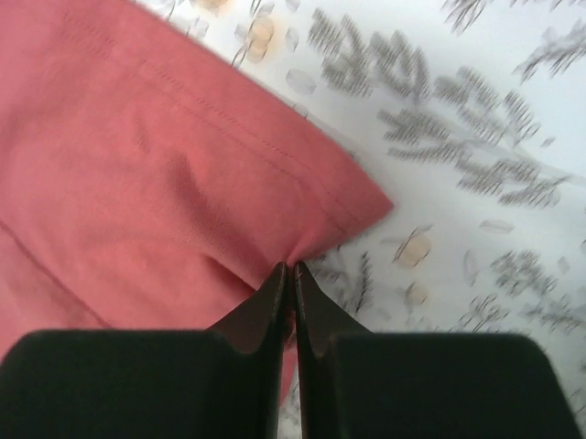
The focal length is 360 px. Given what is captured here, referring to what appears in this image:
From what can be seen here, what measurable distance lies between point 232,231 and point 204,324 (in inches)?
1.87

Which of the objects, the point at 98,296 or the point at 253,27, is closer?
the point at 253,27

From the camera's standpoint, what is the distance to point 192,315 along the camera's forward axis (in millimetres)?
164

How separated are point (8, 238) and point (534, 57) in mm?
238

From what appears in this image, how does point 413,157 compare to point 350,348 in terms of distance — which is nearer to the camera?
point 350,348

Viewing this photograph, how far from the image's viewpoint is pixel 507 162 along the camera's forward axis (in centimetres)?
12.6

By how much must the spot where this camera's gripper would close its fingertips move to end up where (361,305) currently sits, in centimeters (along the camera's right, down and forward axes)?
(3.0, 1.5, 0.2)

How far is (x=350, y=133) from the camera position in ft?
0.441

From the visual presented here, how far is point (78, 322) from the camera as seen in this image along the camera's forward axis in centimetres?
18.1

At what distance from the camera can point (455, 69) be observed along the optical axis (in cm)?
12.2

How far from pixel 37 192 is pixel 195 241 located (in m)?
0.082

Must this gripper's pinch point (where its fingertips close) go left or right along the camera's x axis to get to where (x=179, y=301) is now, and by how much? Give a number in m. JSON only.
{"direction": "left", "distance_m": 0.051}

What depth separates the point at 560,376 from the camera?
0.468ft

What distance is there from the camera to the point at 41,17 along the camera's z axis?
0.143m

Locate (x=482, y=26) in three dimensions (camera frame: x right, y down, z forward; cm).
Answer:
(6.2, -6.5, 11.7)

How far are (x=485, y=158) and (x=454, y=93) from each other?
26 millimetres

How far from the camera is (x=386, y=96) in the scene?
12.9cm

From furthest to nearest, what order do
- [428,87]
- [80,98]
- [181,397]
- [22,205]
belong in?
1. [22,205]
2. [80,98]
3. [428,87]
4. [181,397]

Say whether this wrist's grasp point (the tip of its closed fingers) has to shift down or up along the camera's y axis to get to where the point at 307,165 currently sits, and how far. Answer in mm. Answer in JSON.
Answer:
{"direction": "up", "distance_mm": 41}

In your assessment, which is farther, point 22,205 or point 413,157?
point 22,205

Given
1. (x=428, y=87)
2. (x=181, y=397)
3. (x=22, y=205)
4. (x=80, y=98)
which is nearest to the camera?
(x=181, y=397)

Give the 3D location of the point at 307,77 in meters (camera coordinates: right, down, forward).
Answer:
(0.005, -0.054, 0.132)

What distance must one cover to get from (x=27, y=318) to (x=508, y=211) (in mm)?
233

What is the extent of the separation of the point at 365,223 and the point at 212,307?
0.077 m

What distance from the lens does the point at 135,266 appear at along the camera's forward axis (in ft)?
0.536

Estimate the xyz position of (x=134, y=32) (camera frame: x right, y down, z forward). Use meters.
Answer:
(-0.062, -0.075, 0.139)

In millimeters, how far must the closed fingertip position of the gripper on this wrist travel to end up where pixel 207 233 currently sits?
38
